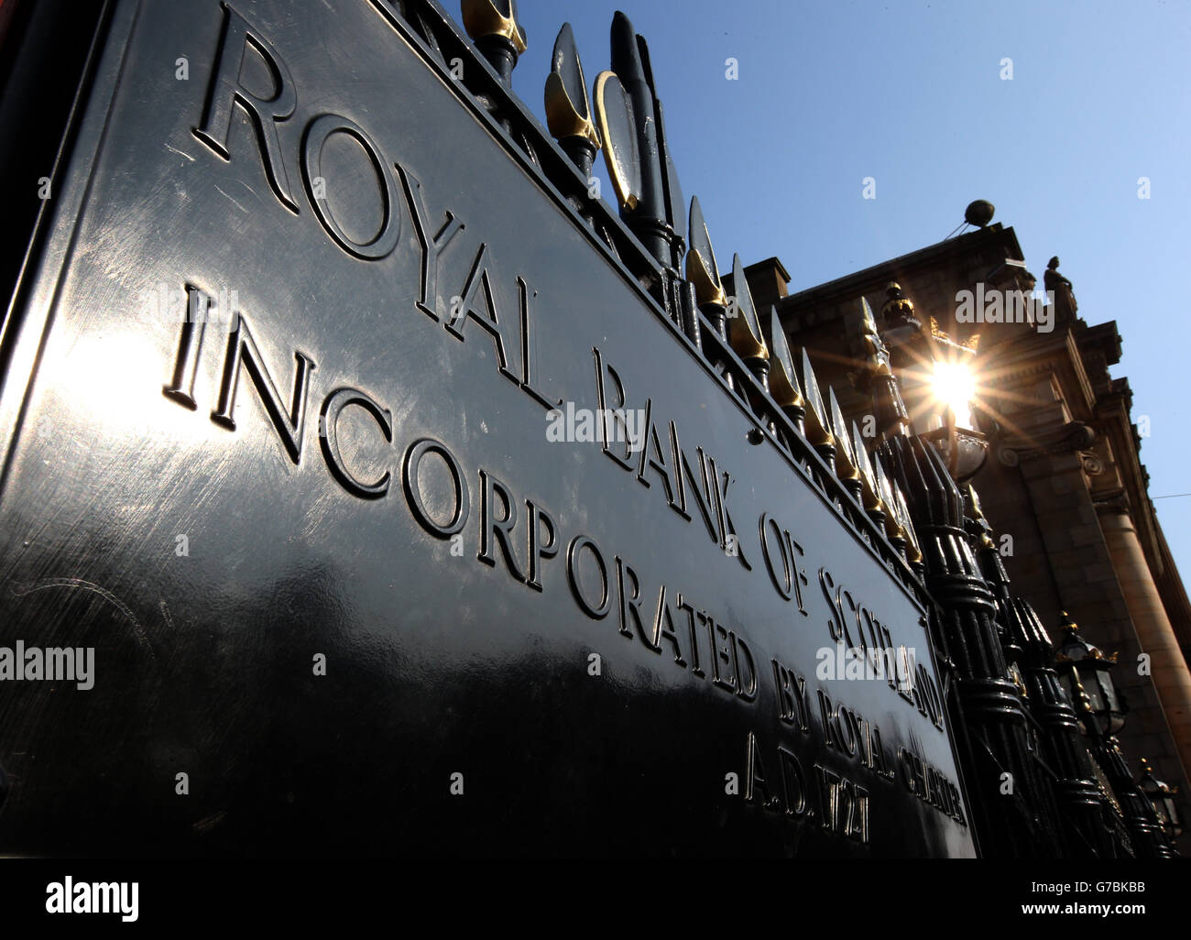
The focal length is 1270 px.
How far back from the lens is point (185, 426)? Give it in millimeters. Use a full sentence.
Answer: From where the picture was taken, point (185, 426) is about 1524 mm away.
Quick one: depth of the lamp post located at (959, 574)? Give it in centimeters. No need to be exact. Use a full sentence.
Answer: The lamp post located at (959, 574) has a depth from the camera of 411 cm.
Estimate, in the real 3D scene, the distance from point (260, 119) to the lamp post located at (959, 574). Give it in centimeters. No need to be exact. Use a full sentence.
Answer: The actual distance between point (260, 119) and the lamp post located at (959, 574) is close to 303 cm.
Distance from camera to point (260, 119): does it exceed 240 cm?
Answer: no
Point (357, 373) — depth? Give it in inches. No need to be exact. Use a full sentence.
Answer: Measured from the camera, point (357, 373) is 67 in away.
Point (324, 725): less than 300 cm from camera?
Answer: yes
